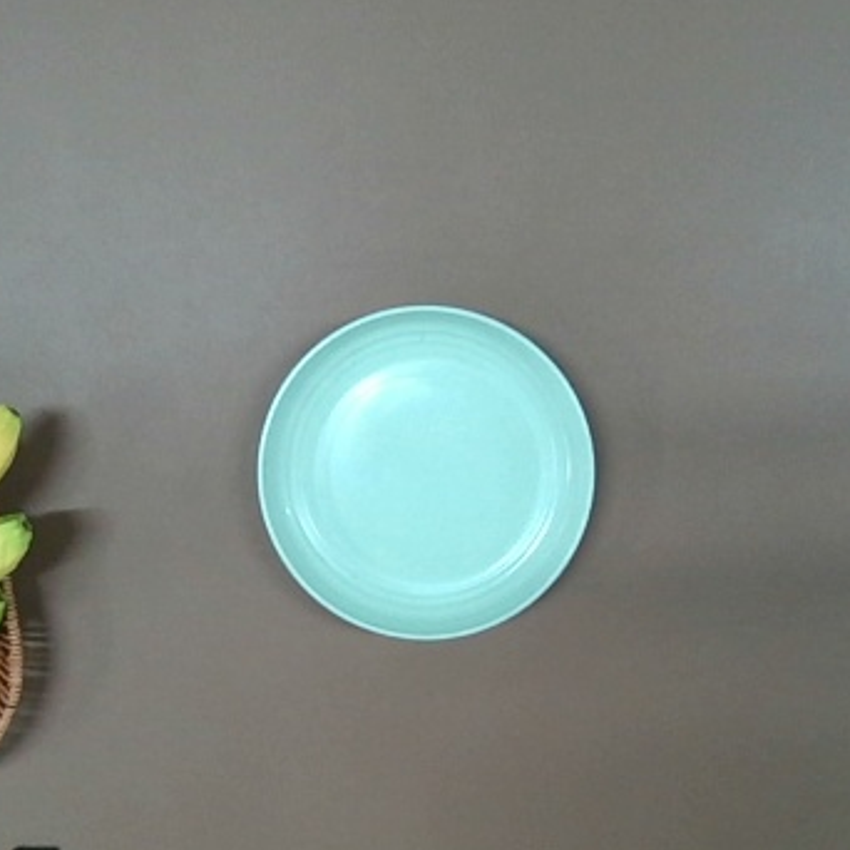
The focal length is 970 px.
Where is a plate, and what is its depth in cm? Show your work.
Pixel: (426, 461)
Endpoints: (259, 472), (592, 472)
Span in the image = 592 − 259 = 333 px
True span ≈ 19.7 cm
Distance = focal length × true span / span in the image = 970 × 19.7 / 333 = 57.4 cm
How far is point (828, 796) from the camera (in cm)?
62.8
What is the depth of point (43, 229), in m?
0.569
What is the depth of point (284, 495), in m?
0.583
